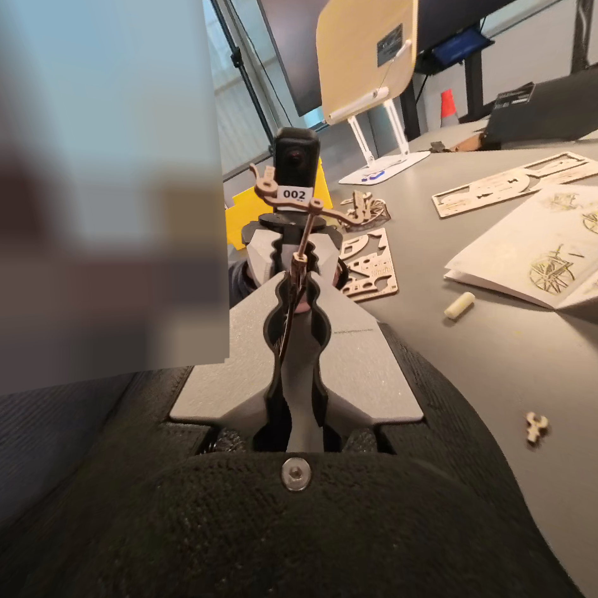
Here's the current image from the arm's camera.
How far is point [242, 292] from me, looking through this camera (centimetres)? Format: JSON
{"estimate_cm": 33.1}

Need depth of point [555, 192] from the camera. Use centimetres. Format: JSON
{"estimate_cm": 26.3}

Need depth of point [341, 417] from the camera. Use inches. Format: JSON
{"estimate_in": 2.8}

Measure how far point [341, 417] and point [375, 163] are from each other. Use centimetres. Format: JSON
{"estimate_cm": 81.8}

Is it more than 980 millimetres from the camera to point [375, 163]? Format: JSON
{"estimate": false}

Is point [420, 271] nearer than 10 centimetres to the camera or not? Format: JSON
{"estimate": false}

